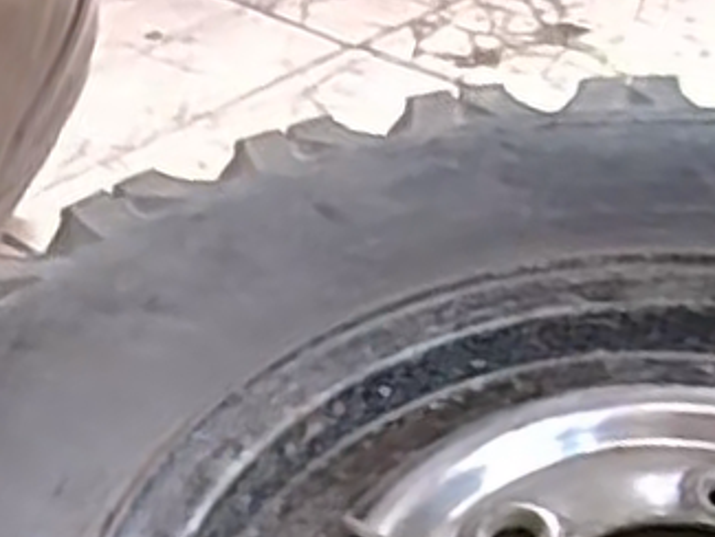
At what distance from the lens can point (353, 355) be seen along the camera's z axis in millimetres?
667

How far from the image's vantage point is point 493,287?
2.255ft

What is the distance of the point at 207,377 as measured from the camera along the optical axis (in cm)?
64.1

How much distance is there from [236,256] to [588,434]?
18.8cm

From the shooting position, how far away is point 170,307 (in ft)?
2.175

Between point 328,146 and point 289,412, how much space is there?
17.6 centimetres

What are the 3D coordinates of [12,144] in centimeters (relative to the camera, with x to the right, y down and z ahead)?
(-12.6, -4.5, 56.3)

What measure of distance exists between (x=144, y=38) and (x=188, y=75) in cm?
7.6

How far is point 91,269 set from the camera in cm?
68.4

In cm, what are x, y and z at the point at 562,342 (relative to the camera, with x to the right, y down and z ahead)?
(10.0, 3.6, 68.8)

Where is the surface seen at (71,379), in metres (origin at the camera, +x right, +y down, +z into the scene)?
(-0.118, 0.048, 0.622)

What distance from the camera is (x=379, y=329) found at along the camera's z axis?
67.4cm

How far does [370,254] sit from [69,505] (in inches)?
7.60

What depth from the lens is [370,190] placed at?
71.3cm

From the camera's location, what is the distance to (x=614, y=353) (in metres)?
0.685

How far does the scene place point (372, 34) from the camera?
1353 mm

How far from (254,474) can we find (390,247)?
0.442 feet
